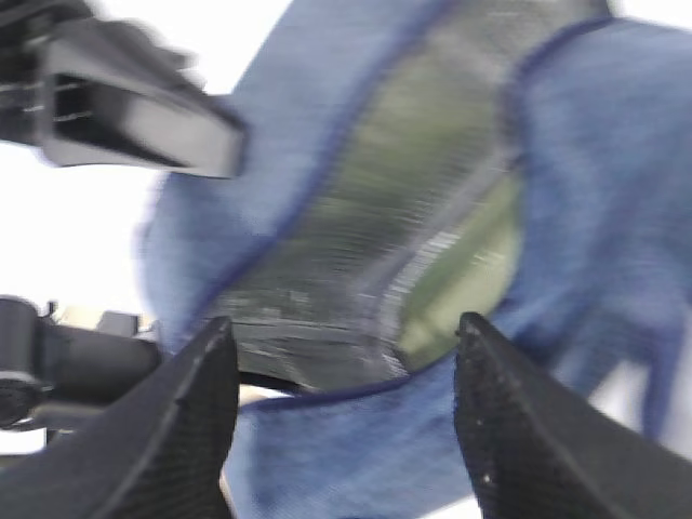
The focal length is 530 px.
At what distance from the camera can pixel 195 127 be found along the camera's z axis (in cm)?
19.0

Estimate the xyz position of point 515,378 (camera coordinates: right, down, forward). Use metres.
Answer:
(0.028, 0.023, 0.089)

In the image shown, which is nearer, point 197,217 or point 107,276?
point 197,217

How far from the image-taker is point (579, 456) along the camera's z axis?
0.068 metres

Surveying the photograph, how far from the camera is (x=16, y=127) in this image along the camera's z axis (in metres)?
0.219

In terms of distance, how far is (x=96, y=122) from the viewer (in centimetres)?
20.9

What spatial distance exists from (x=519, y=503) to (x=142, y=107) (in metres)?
0.179

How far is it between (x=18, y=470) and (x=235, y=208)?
14.1cm

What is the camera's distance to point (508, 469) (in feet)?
0.282

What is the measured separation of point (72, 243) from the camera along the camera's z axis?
80.8cm

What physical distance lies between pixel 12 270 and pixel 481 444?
919mm

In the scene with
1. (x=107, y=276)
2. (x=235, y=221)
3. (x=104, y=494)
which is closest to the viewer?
(x=104, y=494)

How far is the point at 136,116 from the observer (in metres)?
0.200

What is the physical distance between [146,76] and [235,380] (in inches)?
5.02

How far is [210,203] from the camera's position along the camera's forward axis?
20.1 centimetres

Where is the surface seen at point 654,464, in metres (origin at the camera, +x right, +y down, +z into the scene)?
(0.038, 0.028, 0.066)

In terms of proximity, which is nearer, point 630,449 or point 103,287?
point 630,449
